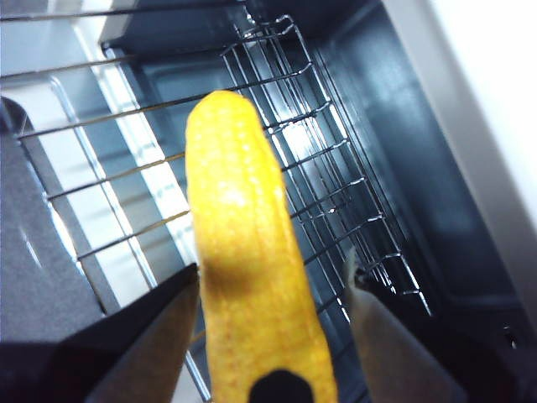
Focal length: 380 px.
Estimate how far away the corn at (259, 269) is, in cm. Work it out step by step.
Physical span: about 9.8 cm
Endpoints: (238, 94), (272, 371)
Span in the image = sqrt((272 - 238)^2 + (371 - 94)^2) = 279 px
Distance = focal length * physical span / span in the image = 380 * 9.8 / 279 = 13.3 cm
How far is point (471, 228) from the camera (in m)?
0.274
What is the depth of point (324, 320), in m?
0.238
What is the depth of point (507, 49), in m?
0.070
